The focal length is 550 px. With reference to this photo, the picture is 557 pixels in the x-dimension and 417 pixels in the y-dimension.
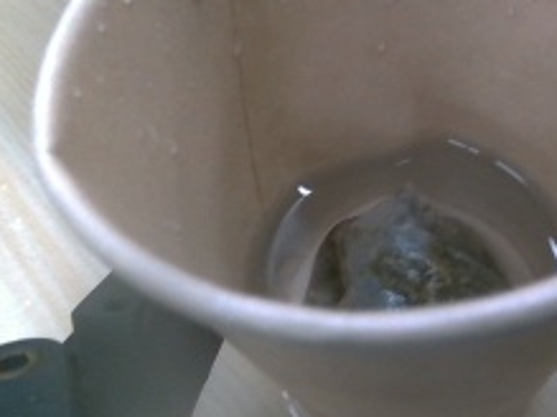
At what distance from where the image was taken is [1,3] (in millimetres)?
246

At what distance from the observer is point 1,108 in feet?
0.660

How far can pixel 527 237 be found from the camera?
86mm

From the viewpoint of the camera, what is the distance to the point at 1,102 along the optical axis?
0.664 ft

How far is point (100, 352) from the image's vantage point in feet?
0.227

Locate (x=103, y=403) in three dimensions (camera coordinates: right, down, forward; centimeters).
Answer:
(-2.0, 2.3, 7.0)

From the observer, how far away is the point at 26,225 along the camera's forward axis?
6.50 inches

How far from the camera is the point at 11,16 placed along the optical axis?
23.9 centimetres

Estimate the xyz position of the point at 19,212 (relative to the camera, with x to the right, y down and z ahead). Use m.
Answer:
(-0.071, 0.001, 0.168)

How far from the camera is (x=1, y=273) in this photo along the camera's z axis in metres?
0.156

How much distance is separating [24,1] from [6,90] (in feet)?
0.191

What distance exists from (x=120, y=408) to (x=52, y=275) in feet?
0.298
